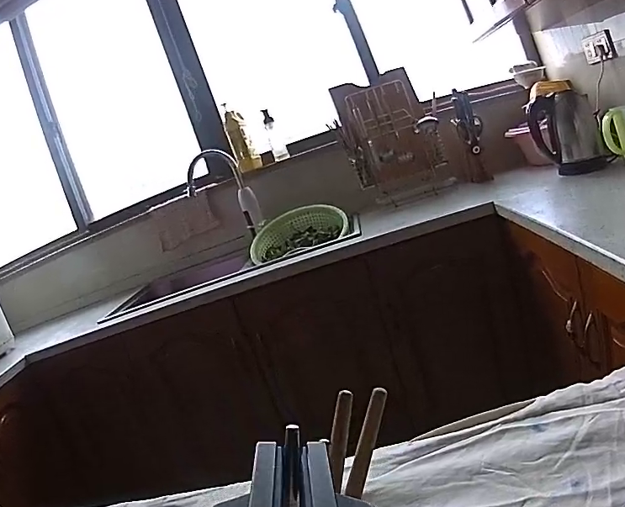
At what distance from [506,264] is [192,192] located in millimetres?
1123

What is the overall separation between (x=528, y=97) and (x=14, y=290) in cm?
224.1

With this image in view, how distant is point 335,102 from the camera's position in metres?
1.691

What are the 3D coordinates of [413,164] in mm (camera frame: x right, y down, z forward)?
(321, -287, 1620)

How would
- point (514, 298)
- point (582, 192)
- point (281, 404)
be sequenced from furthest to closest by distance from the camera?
point (281, 404) > point (514, 298) > point (582, 192)

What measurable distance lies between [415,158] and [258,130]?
1.931 ft

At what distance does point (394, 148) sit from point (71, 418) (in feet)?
4.375

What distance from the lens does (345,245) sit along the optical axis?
1.306 m

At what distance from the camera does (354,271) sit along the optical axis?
1305mm

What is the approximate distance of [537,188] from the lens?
121.0cm

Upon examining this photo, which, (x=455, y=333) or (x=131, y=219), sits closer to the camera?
(x=455, y=333)

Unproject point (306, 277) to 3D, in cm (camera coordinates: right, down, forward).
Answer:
(-1.5, 6.2, 131.7)

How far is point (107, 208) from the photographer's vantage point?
2123 millimetres

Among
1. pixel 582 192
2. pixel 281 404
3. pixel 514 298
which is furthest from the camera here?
pixel 281 404

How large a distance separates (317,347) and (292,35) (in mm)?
1264

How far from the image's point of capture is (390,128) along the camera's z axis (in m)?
1.612

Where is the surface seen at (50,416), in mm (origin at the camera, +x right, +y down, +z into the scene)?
(-839, 505, 1450)

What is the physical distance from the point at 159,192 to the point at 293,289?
100.3cm

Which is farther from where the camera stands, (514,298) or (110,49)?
(110,49)

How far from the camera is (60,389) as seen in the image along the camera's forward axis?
1430 mm

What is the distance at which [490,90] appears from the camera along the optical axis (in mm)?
1809

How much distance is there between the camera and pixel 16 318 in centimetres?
205.6

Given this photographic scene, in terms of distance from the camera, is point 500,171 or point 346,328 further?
point 500,171
